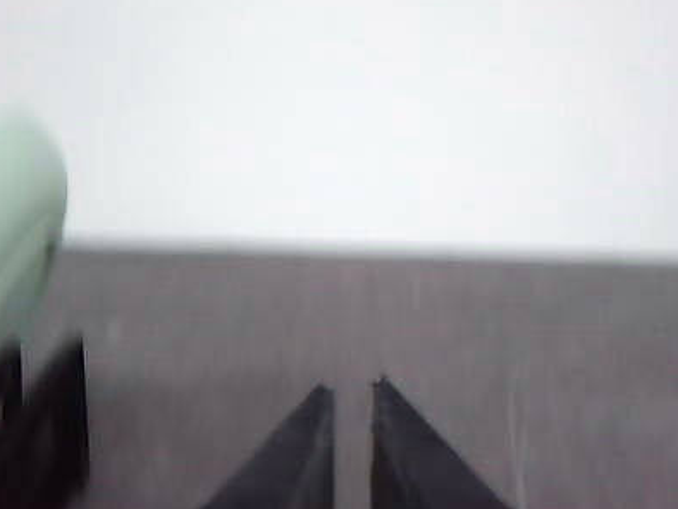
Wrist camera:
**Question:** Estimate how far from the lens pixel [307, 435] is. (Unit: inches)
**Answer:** ~4.2 inches.

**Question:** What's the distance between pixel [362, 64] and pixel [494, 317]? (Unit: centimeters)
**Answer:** ~25.8 centimeters.

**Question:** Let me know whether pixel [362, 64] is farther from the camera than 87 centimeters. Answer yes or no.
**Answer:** No.

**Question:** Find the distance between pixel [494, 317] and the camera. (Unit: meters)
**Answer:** ~0.611 meters.

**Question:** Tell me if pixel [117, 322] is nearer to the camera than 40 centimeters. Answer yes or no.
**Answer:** No.

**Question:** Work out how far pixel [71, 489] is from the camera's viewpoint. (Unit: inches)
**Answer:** ~15.5 inches.

